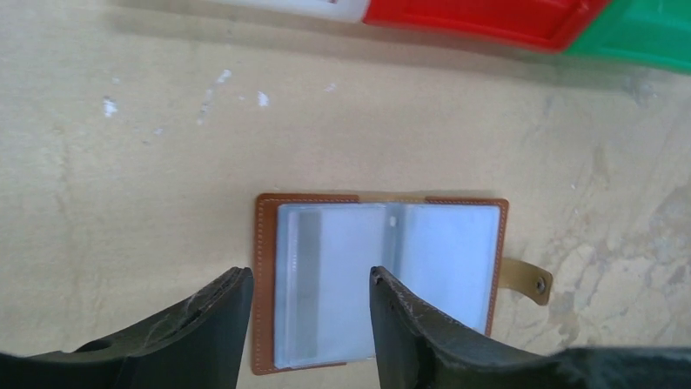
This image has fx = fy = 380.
Question: Please find the distance between the brown leather at column 270, row 200 and the gripper's fingertips.
A. 6 centimeters B. 17 centimeters C. 10 centimeters
Answer: A

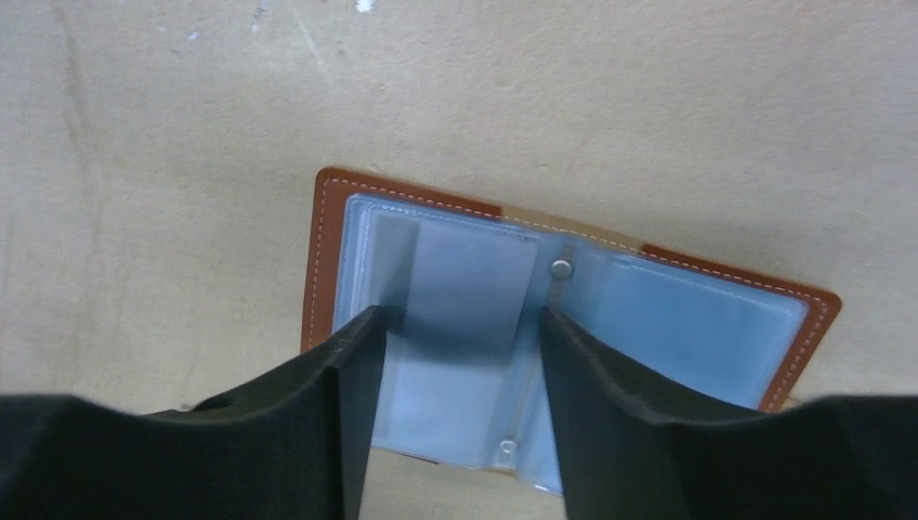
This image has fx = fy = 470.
Question: Please find the distance between the card holder at column 441, row 257 and the gripper's fingertips. No need to be exact.
Answer: 2 centimeters

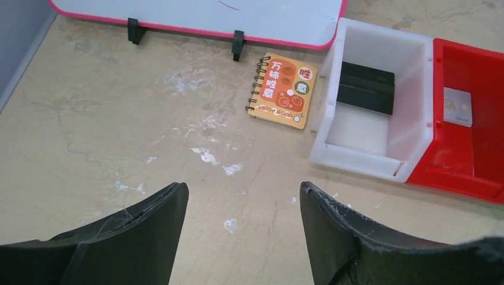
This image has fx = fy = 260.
Question: Please find the distance between the white credit card and the gripper's fingertips.
A. 16 centimeters B. 25 centimeters C. 38 centimeters
Answer: C

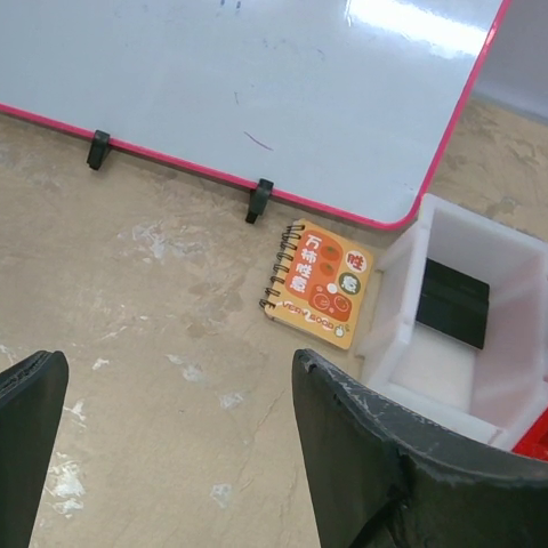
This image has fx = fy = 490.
Question: Please find the distance between the white bin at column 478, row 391 and the gripper's fingertips.
A. 105 centimeters B. 62 centimeters C. 21 centimeters D. 36 centimeters
Answer: D

